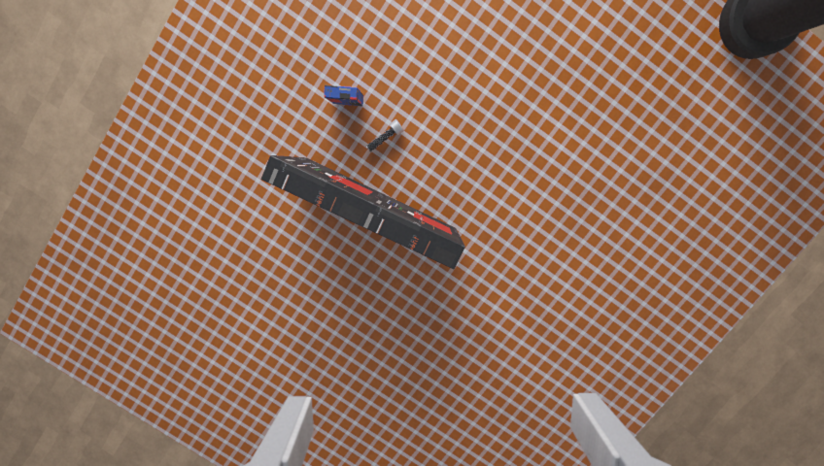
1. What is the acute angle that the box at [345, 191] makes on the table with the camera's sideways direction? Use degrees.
25
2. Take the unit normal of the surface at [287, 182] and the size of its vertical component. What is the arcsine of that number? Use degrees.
90
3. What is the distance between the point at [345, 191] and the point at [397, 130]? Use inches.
5.6
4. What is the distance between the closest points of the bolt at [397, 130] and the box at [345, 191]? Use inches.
1.7
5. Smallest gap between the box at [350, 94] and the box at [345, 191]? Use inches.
3.1
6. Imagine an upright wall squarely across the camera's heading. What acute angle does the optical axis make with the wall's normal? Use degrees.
80
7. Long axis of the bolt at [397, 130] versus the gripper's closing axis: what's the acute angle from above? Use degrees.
35
